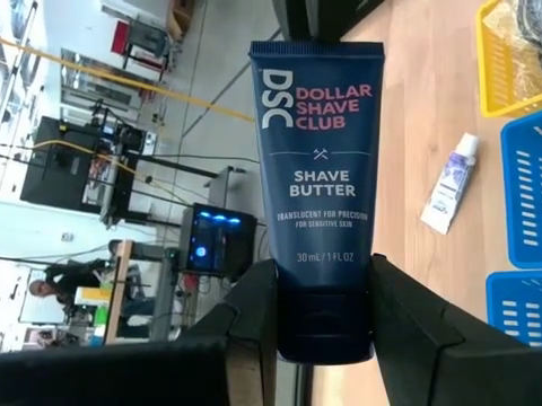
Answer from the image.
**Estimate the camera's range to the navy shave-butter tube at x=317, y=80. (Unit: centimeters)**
~11 cm

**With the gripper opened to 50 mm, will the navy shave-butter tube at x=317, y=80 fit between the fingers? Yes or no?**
Yes

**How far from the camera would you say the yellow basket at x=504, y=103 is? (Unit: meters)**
~0.31 m

